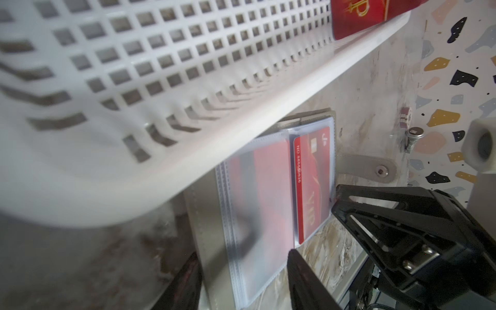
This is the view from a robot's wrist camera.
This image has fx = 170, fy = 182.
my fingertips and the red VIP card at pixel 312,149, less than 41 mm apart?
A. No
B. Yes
A
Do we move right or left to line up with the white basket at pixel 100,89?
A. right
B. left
B
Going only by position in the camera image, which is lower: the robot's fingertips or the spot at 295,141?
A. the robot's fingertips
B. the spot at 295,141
A
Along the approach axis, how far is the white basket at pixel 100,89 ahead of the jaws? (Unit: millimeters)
6 mm
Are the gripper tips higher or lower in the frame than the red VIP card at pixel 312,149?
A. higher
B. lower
B
